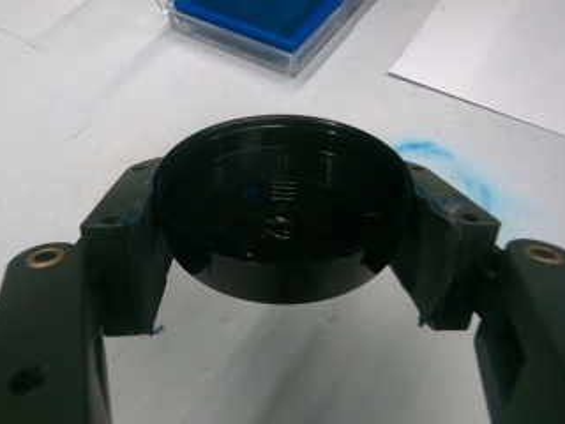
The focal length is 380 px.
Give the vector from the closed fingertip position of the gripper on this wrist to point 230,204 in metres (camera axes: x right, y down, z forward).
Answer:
(-0.011, 0.002, -0.002)

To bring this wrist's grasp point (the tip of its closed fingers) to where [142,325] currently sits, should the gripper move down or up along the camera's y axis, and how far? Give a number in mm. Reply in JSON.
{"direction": "down", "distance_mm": 28}

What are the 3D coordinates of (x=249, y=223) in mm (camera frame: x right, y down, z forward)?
(-9, 3, 103)

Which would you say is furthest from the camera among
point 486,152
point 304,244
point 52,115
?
point 52,115

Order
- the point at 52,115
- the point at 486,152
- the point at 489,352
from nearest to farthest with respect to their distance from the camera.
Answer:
1. the point at 489,352
2. the point at 486,152
3. the point at 52,115

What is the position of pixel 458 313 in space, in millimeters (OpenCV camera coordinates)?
(37, 21, 83)

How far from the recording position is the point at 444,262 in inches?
3.19

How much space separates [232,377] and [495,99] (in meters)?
0.169

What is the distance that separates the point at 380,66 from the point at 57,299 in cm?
18.9

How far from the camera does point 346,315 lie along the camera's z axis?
0.136m

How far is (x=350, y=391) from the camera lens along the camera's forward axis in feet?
0.405

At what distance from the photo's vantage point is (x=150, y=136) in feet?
0.597

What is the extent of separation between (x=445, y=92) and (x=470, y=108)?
14 millimetres

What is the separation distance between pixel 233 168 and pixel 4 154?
0.144 meters

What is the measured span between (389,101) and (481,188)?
5.9 centimetres

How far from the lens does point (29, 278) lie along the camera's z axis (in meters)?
0.064

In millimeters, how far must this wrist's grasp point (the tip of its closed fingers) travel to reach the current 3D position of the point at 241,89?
108

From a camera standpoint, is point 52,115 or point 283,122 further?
point 52,115

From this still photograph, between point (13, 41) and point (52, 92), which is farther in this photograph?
point (13, 41)

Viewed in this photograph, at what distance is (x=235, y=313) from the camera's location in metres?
0.137

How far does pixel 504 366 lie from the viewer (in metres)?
0.069

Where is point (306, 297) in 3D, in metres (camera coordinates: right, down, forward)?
(0.005, 0.018, 0.080)

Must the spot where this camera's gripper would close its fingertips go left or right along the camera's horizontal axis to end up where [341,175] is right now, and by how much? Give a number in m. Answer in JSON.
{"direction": "right", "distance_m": 0.019}

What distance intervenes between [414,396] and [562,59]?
182 millimetres

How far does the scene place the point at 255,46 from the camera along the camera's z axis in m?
0.199

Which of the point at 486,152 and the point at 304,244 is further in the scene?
the point at 486,152

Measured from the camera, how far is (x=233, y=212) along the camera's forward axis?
0.104 metres
